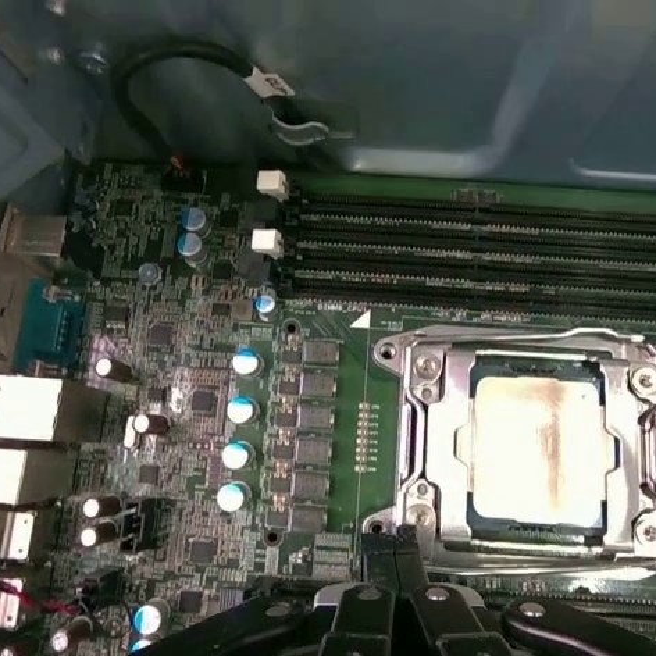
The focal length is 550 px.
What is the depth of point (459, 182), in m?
0.191
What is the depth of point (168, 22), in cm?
13.2
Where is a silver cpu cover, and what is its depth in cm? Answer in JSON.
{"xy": [533, 462], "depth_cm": 16.6}
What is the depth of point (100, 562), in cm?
16.7
